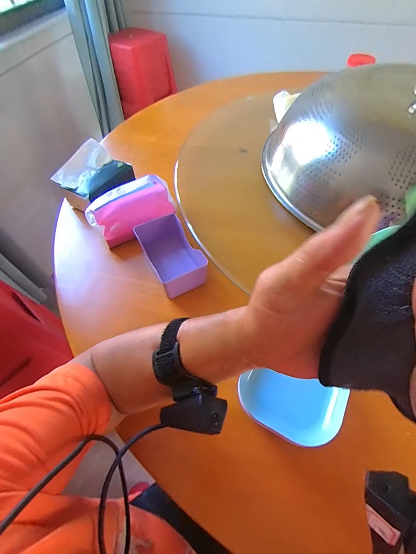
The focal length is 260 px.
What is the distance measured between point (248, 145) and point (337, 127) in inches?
12.43

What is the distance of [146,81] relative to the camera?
1.477 meters

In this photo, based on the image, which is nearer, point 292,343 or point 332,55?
point 292,343

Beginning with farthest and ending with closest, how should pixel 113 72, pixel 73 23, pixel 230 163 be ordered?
pixel 113 72 → pixel 73 23 → pixel 230 163

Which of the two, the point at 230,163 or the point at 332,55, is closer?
the point at 230,163

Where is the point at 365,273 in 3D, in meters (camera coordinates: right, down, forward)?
(0.093, -0.002, 0.155)

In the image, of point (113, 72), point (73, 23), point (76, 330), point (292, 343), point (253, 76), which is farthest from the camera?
point (113, 72)

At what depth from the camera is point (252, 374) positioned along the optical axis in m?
0.369

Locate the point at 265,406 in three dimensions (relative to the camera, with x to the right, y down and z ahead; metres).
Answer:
(0.077, 0.172, 0.348)

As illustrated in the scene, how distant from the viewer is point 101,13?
1.296 m

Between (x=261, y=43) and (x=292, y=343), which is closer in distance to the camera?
(x=292, y=343)

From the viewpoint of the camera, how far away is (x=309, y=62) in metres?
1.781

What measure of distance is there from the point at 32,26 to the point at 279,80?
3.811 feet

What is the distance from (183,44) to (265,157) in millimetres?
1541

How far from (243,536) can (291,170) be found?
2.108 ft

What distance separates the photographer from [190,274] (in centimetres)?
44.7

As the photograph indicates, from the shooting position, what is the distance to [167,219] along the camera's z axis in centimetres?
50.5

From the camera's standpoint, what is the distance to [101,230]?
514 mm

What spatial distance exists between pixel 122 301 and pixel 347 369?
0.419 m

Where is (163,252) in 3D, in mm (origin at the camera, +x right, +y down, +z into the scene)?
(-87, -49, 516)

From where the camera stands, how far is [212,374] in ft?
0.800

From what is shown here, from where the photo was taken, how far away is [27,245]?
3.891 ft

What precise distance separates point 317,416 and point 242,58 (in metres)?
2.123
